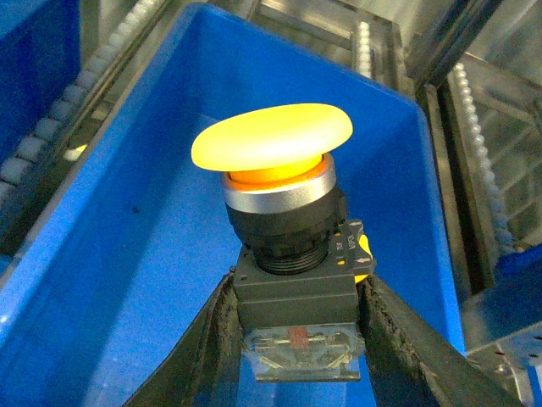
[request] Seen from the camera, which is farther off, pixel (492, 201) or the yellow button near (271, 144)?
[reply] pixel (492, 201)
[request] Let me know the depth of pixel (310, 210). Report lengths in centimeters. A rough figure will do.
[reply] 8
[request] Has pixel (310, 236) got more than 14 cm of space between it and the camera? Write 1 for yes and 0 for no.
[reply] 0
